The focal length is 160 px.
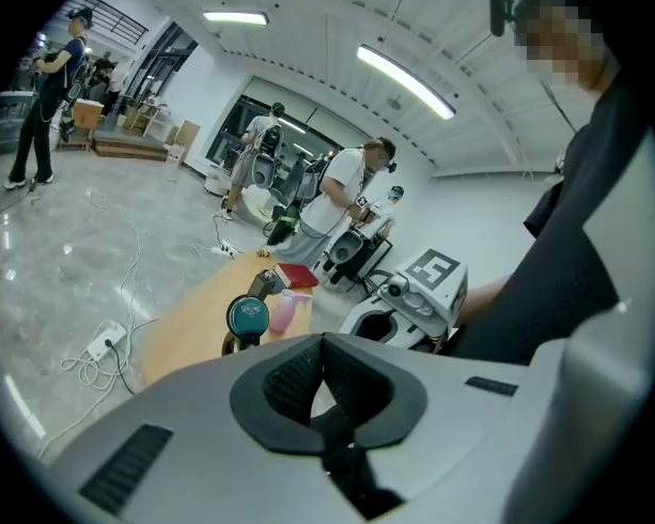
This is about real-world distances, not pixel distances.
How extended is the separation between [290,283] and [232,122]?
165.41 inches

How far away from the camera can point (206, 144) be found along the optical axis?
2605 mm

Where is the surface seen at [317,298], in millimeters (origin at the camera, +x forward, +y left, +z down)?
(1964, 118, 458)

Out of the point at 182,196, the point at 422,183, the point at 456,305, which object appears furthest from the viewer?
the point at 422,183

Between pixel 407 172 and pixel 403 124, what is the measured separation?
969mm

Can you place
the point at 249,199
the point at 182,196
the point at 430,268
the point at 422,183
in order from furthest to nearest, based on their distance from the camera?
the point at 422,183 > the point at 249,199 > the point at 182,196 > the point at 430,268

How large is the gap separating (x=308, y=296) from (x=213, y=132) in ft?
14.266

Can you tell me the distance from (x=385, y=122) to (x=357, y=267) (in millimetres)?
2972

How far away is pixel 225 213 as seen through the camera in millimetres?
2230

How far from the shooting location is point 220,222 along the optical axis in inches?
75.99

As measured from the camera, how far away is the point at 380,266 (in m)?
3.285

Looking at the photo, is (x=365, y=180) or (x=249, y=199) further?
(x=365, y=180)

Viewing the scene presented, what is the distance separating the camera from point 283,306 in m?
0.603

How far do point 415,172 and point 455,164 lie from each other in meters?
0.854

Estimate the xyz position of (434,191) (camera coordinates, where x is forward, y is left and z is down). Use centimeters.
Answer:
(271.5, -212.1, -137.4)

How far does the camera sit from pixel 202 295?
19.92 inches

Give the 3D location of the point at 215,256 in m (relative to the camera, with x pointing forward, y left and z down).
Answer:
(1.381, 1.094, -0.054)

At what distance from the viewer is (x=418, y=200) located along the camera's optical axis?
3.075m

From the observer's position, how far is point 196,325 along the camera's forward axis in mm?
404

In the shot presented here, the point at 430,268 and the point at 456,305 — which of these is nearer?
the point at 456,305

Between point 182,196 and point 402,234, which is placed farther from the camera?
point 402,234

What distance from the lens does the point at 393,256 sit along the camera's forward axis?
10.046 ft

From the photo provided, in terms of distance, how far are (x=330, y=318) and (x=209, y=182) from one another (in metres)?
3.174
